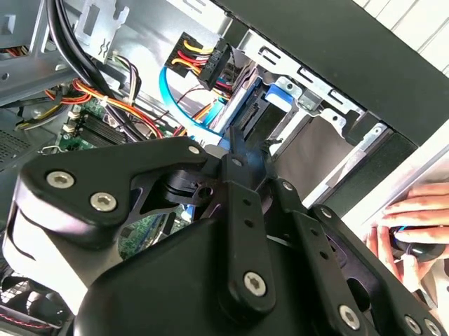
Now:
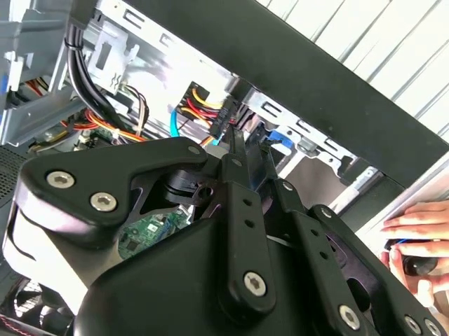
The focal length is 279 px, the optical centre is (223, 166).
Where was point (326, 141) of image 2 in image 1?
[330, 92]
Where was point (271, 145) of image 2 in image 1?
[270, 102]
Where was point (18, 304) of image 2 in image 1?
[4, 290]
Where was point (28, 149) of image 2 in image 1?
[15, 127]
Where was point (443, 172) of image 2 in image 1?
out of view
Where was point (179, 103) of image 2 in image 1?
[170, 56]
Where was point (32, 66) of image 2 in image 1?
[15, 31]
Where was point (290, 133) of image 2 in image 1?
[290, 86]
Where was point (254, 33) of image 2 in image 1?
out of view
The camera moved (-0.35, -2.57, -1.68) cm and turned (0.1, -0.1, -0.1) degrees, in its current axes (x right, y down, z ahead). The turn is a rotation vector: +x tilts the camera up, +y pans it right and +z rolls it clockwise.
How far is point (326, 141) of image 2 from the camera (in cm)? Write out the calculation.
Same point in image 1: (330, 92)
Lens distortion: small
Without the rotation = (330, 92) rotated by (-0.1, 0.1, 0.1) degrees = (331, 93)
Shift in y = 93 - 141 = -48 px
Pixels from centre = 93 - 166 = -73 px
Depth = (focal length × move down - pixels from centre × move ahead) / shift = (279 × (-2.57) - (-73) × (-1.68)) / (-48) = (-717.03 - 122.64) / (-48) = -839.67 / (-48) = 17.5 cm
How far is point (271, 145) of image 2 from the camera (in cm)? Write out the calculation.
Same point in image 1: (270, 102)
Lens distortion: small
Without the rotation = (270, 102) rotated by (-0.1, 0.1, 0.1) degrees = (271, 103)
Shift in y = 103 - 145 = -42 px
Pixels from centre = 103 - 166 = -63 px
Depth = (focal length × move down - pixels from centre × move ahead) / shift = (279 × (-2.57) - (-63) × (-1.68)) / (-42) = (-717.03 - 105.84) / (-42) = -822.87 / (-42) = 19.6 cm
